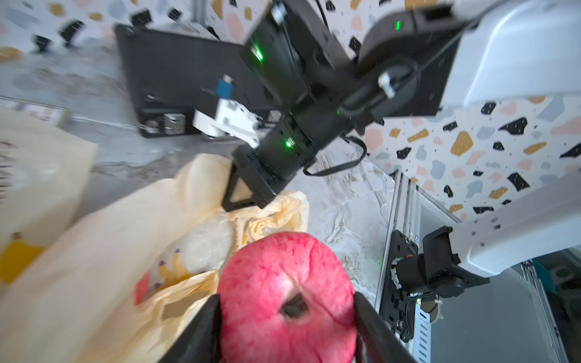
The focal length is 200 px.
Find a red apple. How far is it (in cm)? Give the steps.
Location: (285, 288)
Edges: (220, 297), (352, 297)
Size in pixels = 352 - 220 = 132 px
Real size ~ 5.4 cm
Depth = focal length * real size / size in pixels = 200 * 5.4 / 132 = 8.2 cm
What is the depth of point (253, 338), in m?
0.072
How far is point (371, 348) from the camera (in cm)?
6.4
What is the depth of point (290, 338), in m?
0.072
